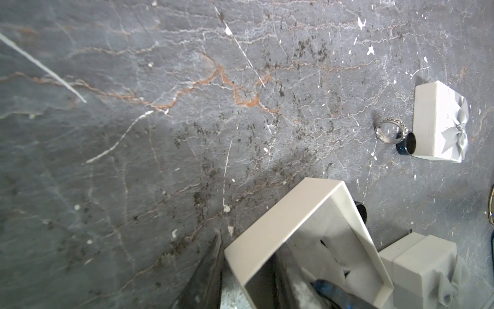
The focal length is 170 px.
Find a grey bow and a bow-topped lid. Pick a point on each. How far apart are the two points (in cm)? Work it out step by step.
Grey bow: pixel (447, 289), depth ≈ 13.6 cm
Bow-topped lid: pixel (441, 122), depth ≈ 17.1 cm
Offset in the image plane ≈ 13.2 cm
Depth offset = 17.1 − 13.6 = 3.5 cm
Distance = √(offset in the image plane² + depth offset²) = √(13.2² + 3.5²) = 13.7 cm
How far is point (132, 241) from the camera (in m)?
0.079
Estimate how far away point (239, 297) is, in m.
0.100
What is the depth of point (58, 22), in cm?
6.8
